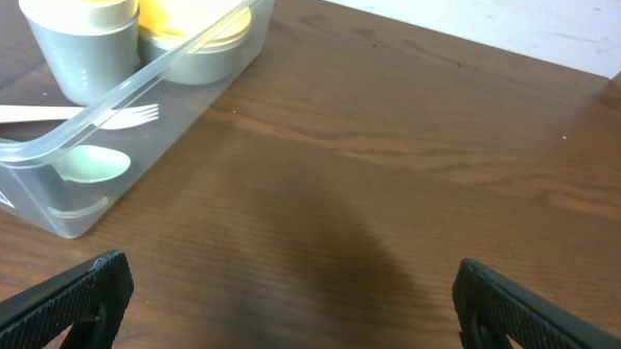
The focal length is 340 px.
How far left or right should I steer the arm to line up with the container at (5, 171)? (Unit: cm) left: 13 centimeters
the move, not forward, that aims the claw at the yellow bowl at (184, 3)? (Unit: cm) left: 11 centimeters, then up: 7 centimeters
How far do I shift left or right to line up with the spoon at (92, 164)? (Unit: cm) left: 11 centimeters
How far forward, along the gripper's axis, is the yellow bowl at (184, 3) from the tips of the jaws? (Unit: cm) 32 centimeters
